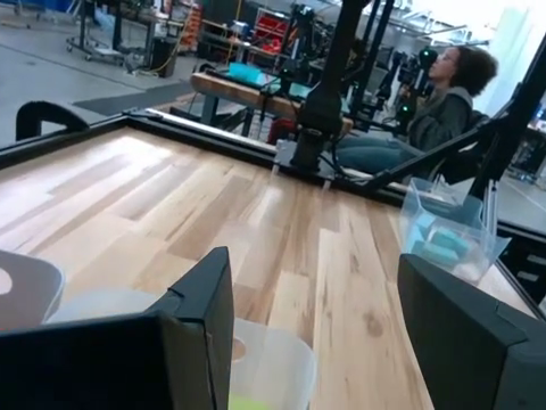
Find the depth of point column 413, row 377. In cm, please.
around 32.4 cm
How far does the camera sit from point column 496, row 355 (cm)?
around 5.7 cm
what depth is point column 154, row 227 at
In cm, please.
around 45.4 cm
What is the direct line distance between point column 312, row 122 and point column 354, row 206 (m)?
around 0.186 m
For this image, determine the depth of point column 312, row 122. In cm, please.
around 72.5 cm
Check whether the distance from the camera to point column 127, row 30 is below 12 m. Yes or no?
yes
